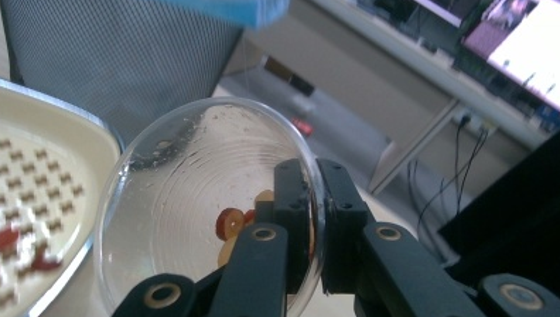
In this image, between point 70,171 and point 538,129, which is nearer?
point 70,171

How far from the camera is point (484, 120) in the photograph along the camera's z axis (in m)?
1.305

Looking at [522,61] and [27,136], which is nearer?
[27,136]

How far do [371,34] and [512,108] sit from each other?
688 millimetres

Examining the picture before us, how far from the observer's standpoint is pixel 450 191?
166.9 centimetres

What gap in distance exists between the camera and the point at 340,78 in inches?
59.47

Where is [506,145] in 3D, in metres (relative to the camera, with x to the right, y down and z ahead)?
(0.964, -0.057, 1.303)

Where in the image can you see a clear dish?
[184,205]

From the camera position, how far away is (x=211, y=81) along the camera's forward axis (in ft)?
1.011

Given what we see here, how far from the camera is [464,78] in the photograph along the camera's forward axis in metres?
1.346

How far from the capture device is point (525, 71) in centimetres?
144.9

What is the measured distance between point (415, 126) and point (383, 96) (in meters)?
0.202

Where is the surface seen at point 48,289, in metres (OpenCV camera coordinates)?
(-0.105, 0.059, 0.137)

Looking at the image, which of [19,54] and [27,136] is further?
[19,54]

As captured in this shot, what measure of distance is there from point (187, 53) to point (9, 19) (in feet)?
0.452

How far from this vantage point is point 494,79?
4.985ft

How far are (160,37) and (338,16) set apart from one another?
1.315 m

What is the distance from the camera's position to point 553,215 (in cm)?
104.9
